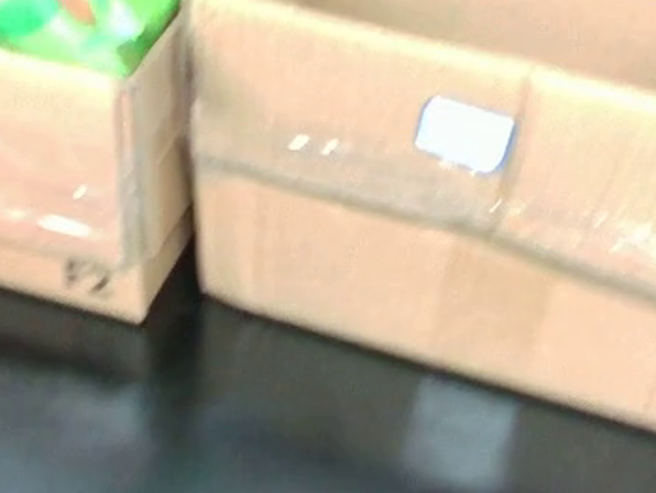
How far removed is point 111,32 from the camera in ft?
1.657

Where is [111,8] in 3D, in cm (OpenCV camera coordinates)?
(-9.4, -10.3, 50.6)

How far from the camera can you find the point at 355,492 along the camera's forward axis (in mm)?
524

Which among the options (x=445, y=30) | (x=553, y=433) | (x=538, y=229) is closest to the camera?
(x=538, y=229)

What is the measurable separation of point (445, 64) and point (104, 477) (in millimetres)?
240

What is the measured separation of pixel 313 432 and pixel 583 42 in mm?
273

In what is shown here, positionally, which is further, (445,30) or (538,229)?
(445,30)

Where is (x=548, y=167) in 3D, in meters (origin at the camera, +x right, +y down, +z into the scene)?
(0.092, -0.033, 0.480)

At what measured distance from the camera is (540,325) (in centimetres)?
54.3

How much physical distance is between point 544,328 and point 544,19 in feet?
0.645

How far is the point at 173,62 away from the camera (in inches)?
21.09

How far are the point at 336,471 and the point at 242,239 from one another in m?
0.127

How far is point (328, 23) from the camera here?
18.94 inches

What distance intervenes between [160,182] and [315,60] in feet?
0.373

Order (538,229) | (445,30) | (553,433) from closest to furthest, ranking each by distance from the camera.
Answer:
(538,229) → (553,433) → (445,30)

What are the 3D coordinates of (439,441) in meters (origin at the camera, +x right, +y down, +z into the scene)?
(0.055, 0.096, 0.552)

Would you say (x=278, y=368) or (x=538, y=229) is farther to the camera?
(x=278, y=368)

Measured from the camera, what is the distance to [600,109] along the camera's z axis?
457mm

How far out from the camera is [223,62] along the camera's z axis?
50.9cm

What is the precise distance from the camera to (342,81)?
1.609ft

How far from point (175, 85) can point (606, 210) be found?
0.206 metres

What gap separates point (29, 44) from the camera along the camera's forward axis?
0.501 metres
